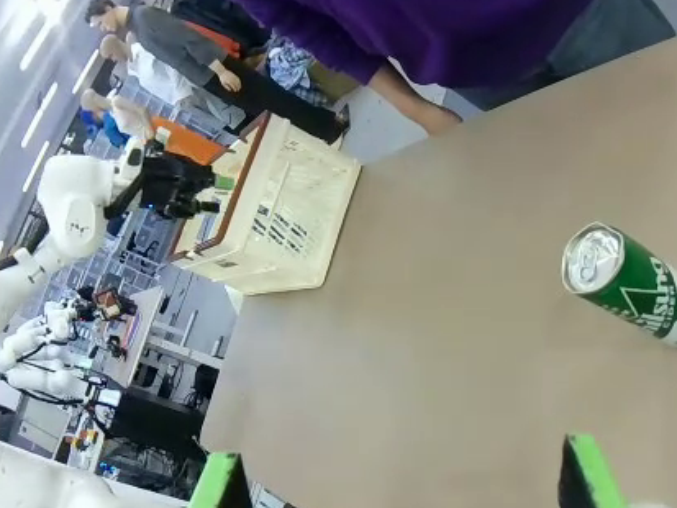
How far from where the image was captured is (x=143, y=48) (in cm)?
336.6

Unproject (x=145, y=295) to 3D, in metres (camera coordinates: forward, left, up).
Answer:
(3.634, 1.240, -0.262)

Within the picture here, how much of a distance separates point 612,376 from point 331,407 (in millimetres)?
459

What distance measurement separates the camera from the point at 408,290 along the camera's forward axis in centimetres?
79.2

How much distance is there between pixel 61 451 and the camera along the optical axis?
3.686 meters

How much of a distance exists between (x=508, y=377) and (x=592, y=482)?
0.484 meters

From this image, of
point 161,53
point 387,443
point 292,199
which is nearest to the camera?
point 387,443

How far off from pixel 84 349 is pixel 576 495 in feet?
13.938

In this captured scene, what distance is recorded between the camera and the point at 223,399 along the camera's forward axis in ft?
3.985

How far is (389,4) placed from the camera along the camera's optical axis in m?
0.715

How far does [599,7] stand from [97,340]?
12.984 feet

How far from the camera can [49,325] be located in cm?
341.4

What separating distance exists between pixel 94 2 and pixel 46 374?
228.6 cm

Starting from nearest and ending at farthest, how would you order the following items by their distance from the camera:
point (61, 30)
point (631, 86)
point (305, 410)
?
point (631, 86) → point (305, 410) → point (61, 30)

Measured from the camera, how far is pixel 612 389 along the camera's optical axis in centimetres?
46.1

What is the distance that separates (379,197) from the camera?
3.209 feet

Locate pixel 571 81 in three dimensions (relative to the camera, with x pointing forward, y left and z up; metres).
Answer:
(0.667, -0.285, 0.215)

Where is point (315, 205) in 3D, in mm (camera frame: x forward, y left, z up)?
(1030, 40, 85)

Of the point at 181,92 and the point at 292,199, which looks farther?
the point at 181,92

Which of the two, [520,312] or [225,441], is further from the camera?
[225,441]

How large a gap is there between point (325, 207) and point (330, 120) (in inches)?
102.14

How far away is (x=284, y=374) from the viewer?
1.012m
